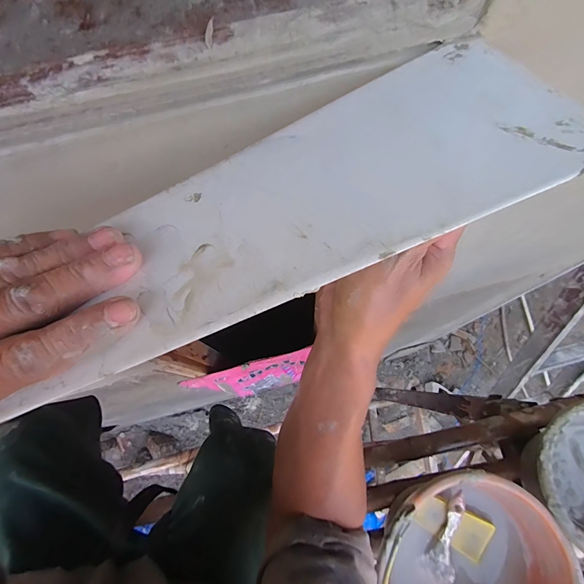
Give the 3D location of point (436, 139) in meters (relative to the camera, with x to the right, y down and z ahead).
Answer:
(0.072, -0.076, 0.167)

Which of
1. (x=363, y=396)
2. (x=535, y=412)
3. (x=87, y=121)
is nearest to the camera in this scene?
(x=87, y=121)

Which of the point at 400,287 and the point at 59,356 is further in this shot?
the point at 400,287

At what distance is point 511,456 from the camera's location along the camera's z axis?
0.678 m

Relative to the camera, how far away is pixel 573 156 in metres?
0.150

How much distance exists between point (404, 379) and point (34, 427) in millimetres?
2182

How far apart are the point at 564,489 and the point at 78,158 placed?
2.651 feet

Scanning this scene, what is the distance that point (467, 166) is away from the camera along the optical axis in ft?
0.513

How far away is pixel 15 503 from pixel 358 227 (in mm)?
524

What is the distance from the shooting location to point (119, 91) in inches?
6.99

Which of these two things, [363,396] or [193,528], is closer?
[363,396]

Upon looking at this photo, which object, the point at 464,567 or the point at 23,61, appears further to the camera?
the point at 464,567

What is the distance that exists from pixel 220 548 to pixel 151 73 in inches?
16.37

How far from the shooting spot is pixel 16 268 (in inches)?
5.90

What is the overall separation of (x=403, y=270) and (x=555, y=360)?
1427mm

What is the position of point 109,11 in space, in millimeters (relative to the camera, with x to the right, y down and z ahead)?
(-96, -146, 178)

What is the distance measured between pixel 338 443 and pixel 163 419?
230.6cm

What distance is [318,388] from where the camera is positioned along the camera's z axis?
9.59 inches

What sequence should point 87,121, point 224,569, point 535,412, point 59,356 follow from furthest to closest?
point 535,412
point 224,569
point 87,121
point 59,356

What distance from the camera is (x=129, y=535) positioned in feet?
1.322

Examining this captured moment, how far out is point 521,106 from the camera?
0.169 m

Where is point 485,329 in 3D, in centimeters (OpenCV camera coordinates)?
(138.2, 27.2, 234.8)

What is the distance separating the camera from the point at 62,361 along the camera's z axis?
0.137 metres
